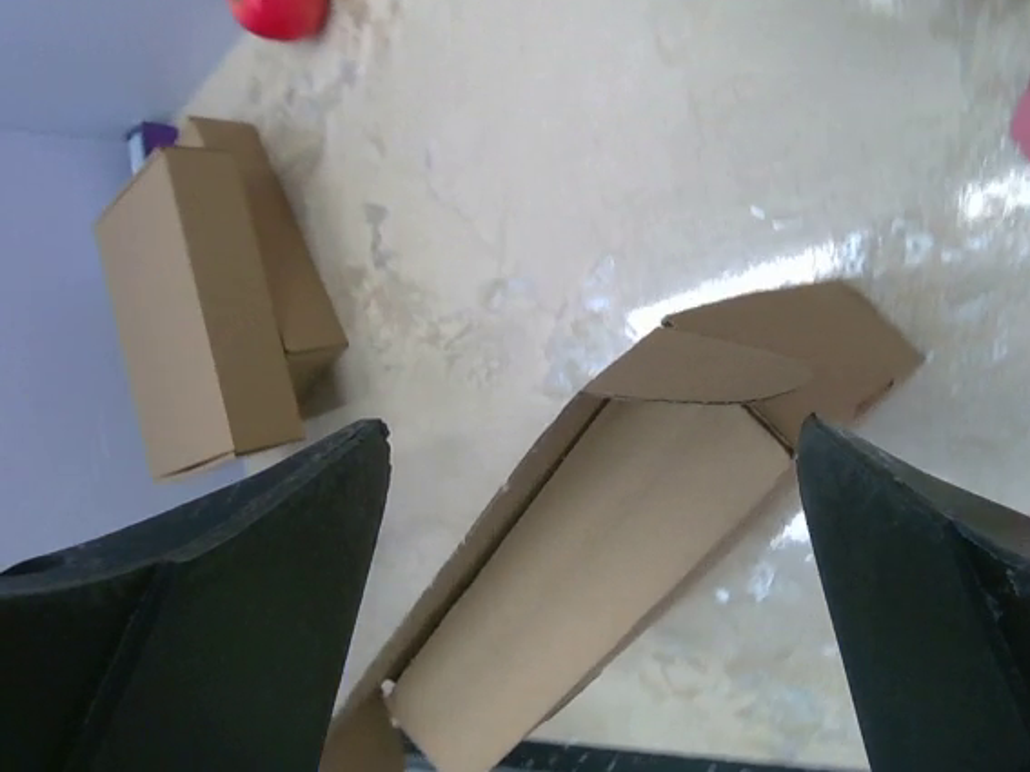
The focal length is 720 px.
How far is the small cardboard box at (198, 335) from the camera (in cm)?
59.3
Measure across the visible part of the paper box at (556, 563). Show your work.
True span ≈ 31.2 cm
Edges: (396, 718), (846, 285)
Span in pixels = √((846 - 396)² + (718 - 285)²) = 624 px
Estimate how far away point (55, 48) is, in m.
0.661
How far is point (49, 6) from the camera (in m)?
0.609
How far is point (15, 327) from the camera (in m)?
0.714
